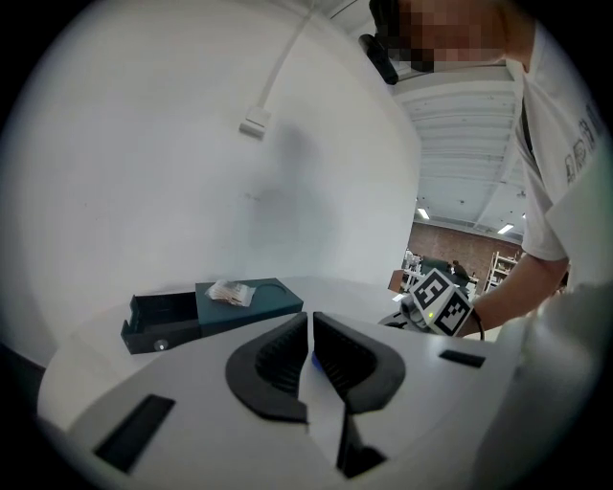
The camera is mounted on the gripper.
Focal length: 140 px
<question>Camera distance of the surface at (435,260) in millimetres?</question>
<answer>3085 millimetres.</answer>
<question>Find the distance between the surface at (260,116) and the camera. (in millimetres)</question>
<answer>373 millimetres.</answer>
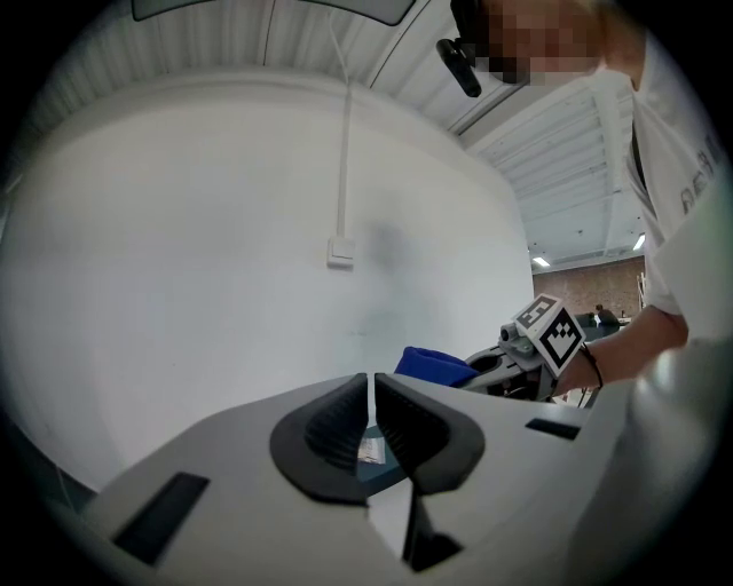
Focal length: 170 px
<question>Camera distance of the small packet at pixel (369,450) in millimetres?</question>
<answer>292 millimetres.</answer>
<question>Find the distance between the surface at (483,161) and the camera. (in millimetres)</question>
<answer>1197 millimetres.</answer>
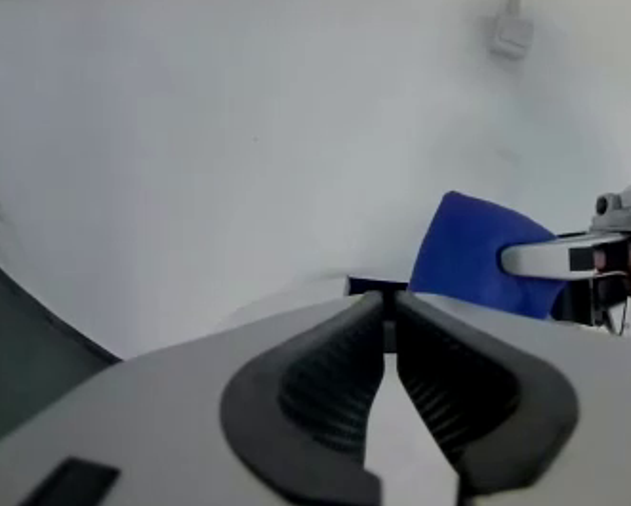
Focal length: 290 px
<question>Camera distance of the cloth at pixel (477,245) in millimetres?</question>
<answer>224 millimetres.</answer>
<question>Find the distance between the surface at (357,54) and the camera. (in millimetres)</question>
<answer>496 millimetres.</answer>
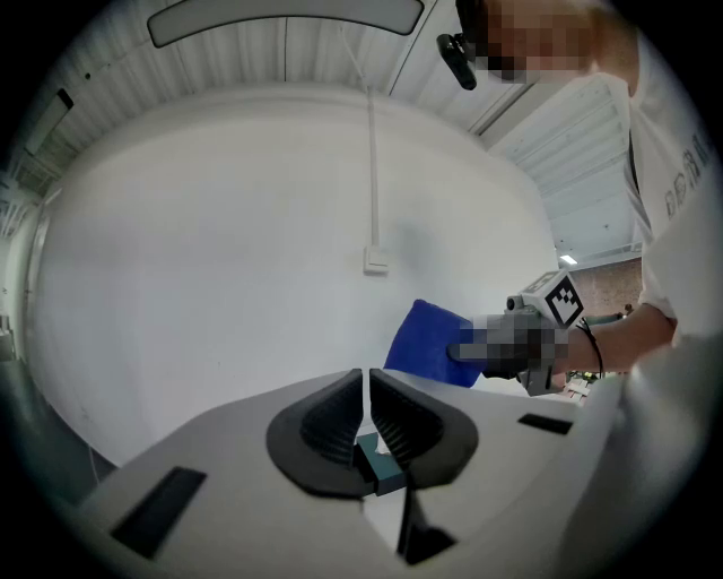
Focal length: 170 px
<question>Camera distance of the surface at (374,160) in millimetres?</question>
<answer>651 millimetres.</answer>
<question>Find the distance between the surface at (485,399) and the camera. (in millimetres)</question>
<answer>60 millimetres.</answer>
